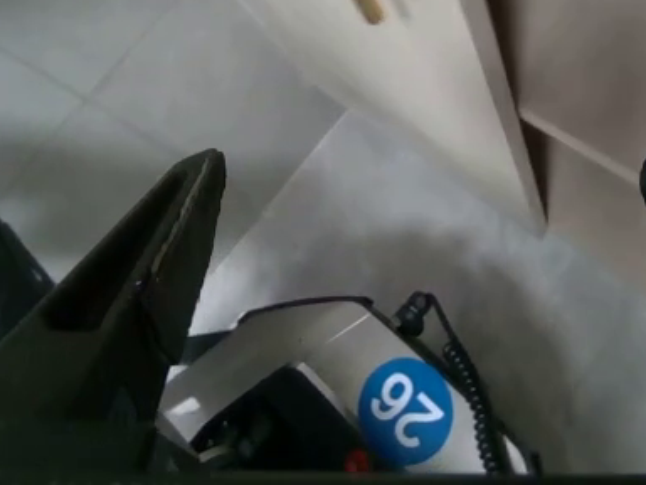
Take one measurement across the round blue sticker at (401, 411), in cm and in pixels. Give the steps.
Real span ~ 9.9 cm
Edge pixels: (359, 411), (451, 411)
Span in pixels = 451 - 359 = 92 px
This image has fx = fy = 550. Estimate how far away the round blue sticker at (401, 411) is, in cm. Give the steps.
Depth = focal length * real span / span in pixels = 550 * 9.9 / 92 = 59.2 cm
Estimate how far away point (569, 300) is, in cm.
74.8
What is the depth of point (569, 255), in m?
0.764
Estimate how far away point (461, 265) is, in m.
0.819
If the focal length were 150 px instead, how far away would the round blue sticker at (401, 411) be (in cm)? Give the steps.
Depth = focal length * real span / span in pixels = 150 * 9.9 / 92 = 16.1 cm
